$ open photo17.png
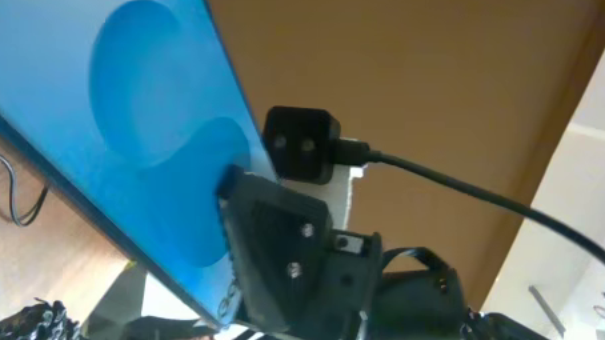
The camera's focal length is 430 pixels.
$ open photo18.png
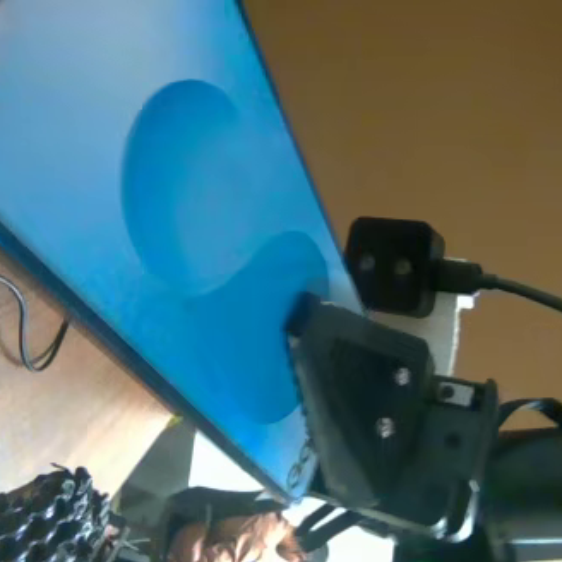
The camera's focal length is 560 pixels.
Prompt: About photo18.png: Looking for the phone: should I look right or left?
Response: left

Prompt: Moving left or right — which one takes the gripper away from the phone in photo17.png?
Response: right

